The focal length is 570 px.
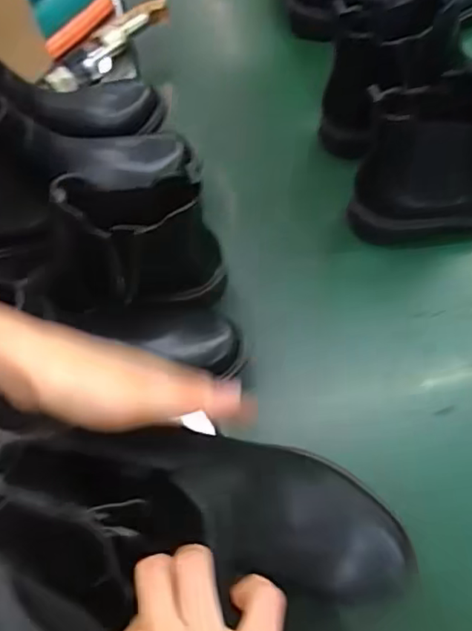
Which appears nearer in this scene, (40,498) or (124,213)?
(40,498)

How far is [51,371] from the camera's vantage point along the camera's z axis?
291 mm

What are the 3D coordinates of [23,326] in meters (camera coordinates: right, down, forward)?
(-0.106, 0.006, 0.293)

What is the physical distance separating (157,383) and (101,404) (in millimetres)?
31

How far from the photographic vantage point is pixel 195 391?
0.309 metres

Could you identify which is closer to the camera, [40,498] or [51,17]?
[40,498]

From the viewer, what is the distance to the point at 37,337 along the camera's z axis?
0.961 ft

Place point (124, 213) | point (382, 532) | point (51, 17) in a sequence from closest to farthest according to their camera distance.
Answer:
point (382, 532) < point (124, 213) < point (51, 17)

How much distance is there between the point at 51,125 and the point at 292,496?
40.3cm

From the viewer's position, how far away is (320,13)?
0.734 metres

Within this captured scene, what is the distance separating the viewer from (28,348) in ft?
0.955

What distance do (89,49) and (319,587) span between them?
2.095 feet

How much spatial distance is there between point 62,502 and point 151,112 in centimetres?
47.3

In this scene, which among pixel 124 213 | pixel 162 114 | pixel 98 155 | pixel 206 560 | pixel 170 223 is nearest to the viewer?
pixel 206 560

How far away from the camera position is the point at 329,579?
382mm

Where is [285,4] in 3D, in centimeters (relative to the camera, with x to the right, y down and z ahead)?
(6.9, -42.9, 79.9)

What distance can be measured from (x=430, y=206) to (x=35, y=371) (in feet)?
1.481

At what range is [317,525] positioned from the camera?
39.0cm

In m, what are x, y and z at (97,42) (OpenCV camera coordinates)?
(-0.166, -0.328, 0.713)

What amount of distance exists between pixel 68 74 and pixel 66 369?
50.4 cm

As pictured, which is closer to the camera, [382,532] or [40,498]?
[40,498]

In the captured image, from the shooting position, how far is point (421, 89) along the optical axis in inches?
20.46

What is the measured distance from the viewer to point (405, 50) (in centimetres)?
57.9
